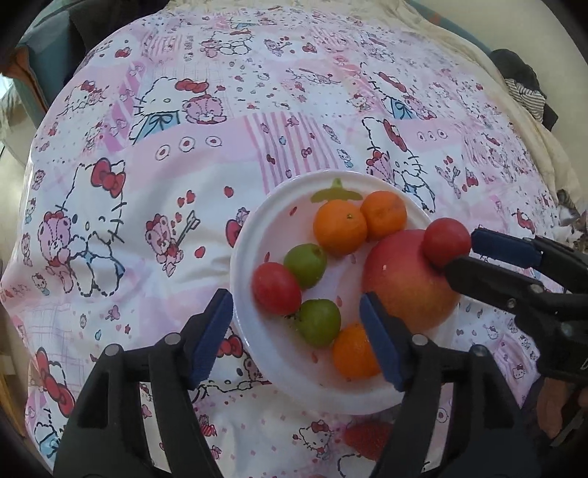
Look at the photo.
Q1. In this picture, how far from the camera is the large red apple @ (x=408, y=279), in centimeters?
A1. 12.5 centimeters

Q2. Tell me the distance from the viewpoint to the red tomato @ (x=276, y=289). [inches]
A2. 5.4 inches

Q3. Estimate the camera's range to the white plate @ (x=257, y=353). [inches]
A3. 4.7 inches

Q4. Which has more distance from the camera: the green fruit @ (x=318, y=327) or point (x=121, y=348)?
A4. The green fruit @ (x=318, y=327)

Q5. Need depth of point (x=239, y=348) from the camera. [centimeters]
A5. 13.2 centimeters

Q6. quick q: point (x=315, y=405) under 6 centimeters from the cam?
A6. No

